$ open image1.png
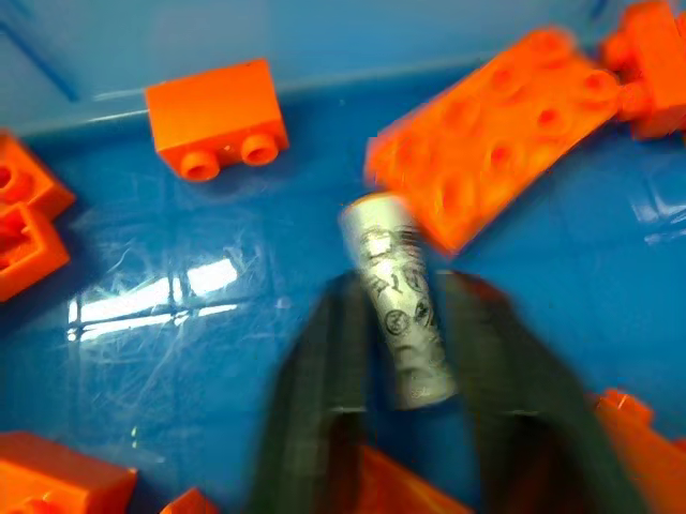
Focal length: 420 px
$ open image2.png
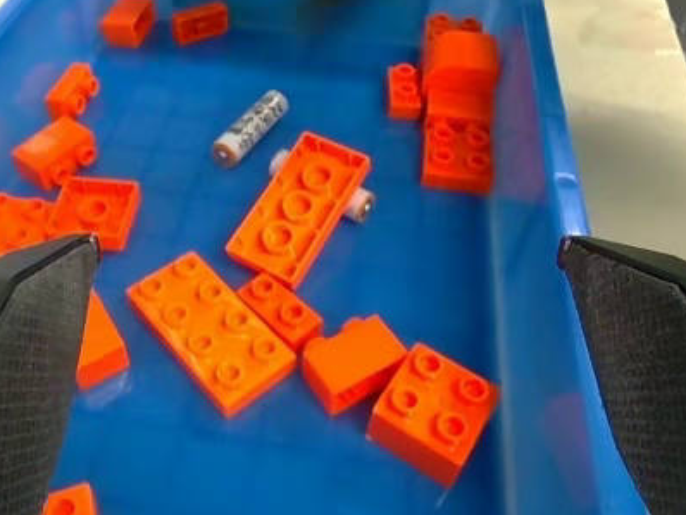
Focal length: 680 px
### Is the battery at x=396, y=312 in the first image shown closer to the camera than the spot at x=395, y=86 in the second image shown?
yep

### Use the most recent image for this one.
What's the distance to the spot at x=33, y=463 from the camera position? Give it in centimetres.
7.3

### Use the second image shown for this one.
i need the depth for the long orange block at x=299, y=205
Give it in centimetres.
26.8

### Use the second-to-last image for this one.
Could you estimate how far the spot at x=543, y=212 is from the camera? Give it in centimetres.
11.1

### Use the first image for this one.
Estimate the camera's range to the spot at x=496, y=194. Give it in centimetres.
10.1

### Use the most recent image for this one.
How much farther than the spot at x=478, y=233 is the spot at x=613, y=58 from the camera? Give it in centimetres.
11.5

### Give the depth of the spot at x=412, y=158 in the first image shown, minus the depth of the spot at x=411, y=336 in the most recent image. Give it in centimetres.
-14.7

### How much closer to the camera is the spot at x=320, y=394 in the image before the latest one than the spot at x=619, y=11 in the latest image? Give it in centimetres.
37.8

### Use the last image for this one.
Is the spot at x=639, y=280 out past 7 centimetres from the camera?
yep

